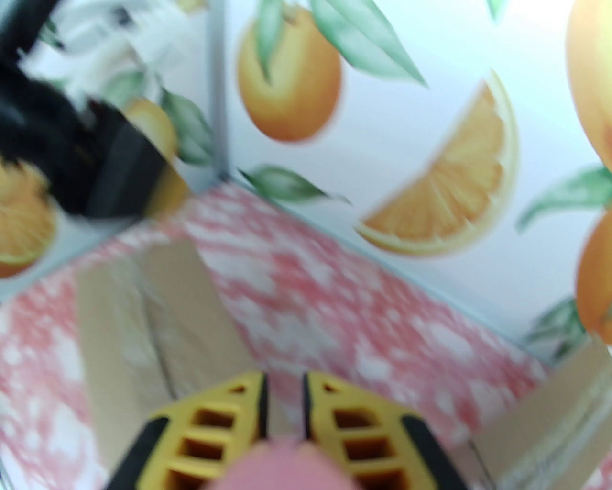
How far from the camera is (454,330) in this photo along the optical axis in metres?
0.416

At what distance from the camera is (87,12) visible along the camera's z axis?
1.213ft

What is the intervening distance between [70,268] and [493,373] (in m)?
0.736

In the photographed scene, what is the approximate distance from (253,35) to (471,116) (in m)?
0.436

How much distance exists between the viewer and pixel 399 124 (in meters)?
0.428

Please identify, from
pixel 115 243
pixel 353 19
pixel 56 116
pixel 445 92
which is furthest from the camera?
pixel 115 243

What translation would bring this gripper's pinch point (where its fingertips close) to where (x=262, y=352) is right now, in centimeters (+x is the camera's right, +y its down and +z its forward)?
(-3.4, 11.1, 30.4)

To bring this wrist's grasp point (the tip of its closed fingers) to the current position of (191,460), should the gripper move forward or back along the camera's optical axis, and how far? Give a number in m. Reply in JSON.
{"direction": "back", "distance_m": 0.043}

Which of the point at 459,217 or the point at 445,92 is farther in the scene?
the point at 459,217

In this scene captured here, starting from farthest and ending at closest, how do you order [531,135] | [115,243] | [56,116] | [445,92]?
1. [115,243]
2. [445,92]
3. [531,135]
4. [56,116]

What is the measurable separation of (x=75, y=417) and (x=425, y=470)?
0.427m

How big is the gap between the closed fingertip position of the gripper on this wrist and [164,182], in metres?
0.131

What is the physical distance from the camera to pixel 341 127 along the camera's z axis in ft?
1.666

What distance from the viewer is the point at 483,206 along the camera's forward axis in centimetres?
38.2

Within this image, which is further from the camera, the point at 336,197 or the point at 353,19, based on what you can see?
the point at 336,197

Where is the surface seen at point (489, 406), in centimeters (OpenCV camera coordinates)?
(27.5, 24.0, 30.5)

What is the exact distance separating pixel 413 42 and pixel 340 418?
443 millimetres

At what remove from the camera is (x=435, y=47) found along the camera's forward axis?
1.085 ft

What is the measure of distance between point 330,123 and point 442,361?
0.418m

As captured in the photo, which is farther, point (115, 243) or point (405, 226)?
point (115, 243)

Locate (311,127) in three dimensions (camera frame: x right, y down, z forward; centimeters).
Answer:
(4.4, -18.5, 55.2)

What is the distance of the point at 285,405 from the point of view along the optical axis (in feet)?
1.097

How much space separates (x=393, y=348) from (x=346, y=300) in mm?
107

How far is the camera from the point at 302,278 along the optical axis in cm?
50.6

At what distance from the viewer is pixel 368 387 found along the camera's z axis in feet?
1.155

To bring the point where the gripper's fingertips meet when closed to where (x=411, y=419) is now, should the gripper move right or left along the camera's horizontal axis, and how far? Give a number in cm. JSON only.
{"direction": "right", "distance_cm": 2.6}

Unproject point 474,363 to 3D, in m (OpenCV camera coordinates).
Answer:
(0.270, 0.193, 0.365)
